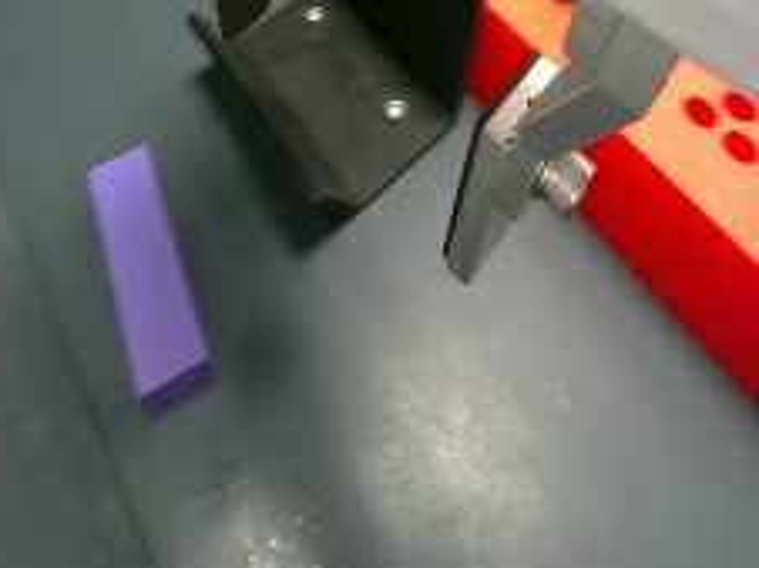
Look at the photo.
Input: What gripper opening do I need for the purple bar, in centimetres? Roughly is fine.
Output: 3 cm
